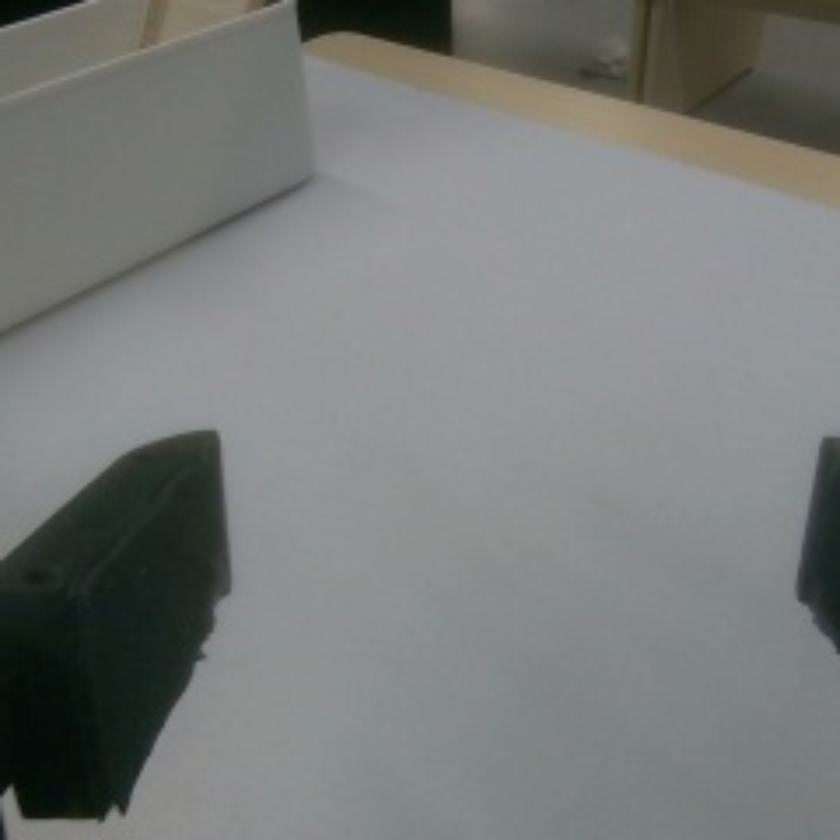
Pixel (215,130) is 5 centimeters above the table.
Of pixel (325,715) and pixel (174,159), pixel (174,159) is higher.
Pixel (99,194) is 4 centimeters above the table.
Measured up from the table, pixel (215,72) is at 7 centimeters.
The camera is 19 centimeters above the table.
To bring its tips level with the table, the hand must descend 11 centimeters.
